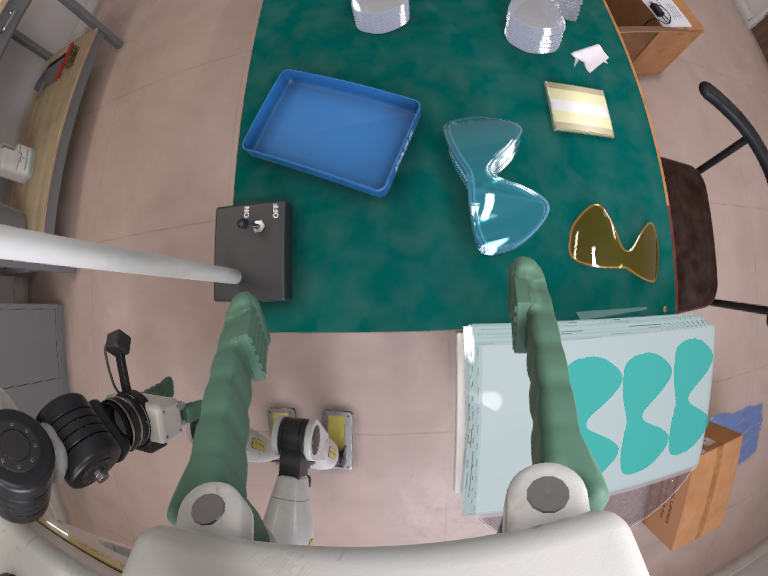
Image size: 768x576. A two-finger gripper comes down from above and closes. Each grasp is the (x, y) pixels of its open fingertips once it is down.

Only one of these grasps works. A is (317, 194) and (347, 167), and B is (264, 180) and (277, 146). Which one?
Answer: A

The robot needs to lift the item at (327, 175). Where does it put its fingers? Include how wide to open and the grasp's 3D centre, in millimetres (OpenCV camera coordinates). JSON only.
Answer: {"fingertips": [[338, 168], [342, 198]], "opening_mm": 39, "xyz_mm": [-53, -127, 415]}

